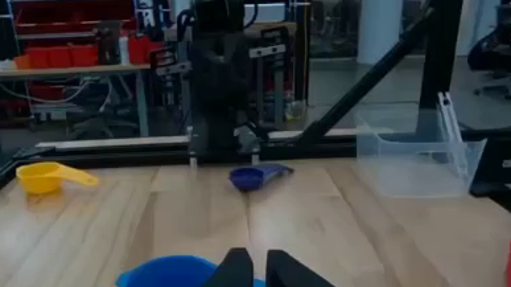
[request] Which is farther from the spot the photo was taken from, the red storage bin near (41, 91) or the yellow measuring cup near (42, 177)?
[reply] red storage bin
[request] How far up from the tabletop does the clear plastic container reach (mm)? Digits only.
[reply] 72
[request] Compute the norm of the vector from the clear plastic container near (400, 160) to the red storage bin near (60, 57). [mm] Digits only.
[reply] 2572
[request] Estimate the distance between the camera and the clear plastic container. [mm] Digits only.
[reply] 585
